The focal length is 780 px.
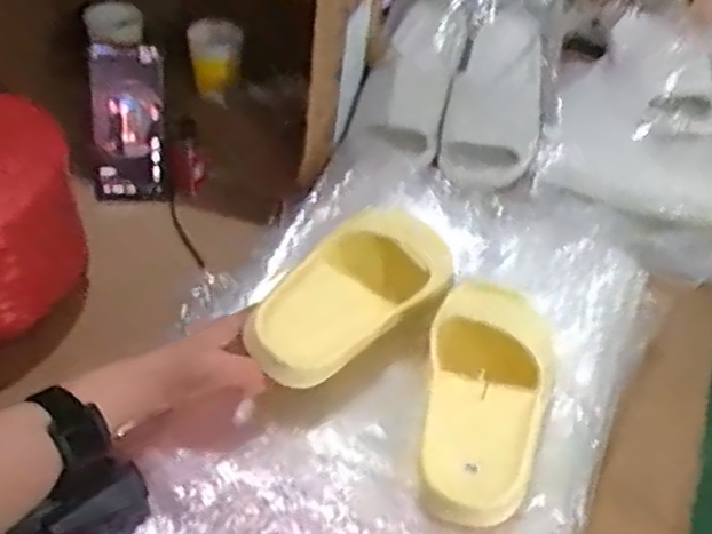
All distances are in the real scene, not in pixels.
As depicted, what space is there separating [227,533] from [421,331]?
22.5 cm

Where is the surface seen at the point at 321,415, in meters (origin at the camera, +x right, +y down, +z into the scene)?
(-0.027, 0.117, 0.613)

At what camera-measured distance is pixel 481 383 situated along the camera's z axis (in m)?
0.616

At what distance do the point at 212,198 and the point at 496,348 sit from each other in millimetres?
365

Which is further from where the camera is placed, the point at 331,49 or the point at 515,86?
the point at 515,86

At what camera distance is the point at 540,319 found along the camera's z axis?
0.690 metres

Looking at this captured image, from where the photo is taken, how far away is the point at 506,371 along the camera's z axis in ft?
2.033

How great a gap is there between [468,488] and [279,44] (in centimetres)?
59.4

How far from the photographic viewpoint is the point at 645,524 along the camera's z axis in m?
0.582

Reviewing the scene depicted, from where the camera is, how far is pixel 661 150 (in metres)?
0.943

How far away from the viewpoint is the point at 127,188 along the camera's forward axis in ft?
2.714

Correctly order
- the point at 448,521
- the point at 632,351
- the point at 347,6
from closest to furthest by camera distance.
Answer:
the point at 448,521 < the point at 632,351 < the point at 347,6

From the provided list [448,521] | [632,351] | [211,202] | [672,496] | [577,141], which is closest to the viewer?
[448,521]

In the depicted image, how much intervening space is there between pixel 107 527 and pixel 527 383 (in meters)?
0.328

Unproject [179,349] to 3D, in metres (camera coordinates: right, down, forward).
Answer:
(-0.131, 0.061, 0.580)

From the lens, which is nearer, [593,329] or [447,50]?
[593,329]

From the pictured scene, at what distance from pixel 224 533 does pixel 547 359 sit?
0.968ft

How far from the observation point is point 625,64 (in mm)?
1062

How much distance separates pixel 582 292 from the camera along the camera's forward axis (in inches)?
27.73

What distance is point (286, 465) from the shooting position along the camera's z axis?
0.565 m

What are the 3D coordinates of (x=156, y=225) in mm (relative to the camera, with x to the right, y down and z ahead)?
(-218, -45, 856)

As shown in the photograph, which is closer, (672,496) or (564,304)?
(672,496)

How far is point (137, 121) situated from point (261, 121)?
124 mm
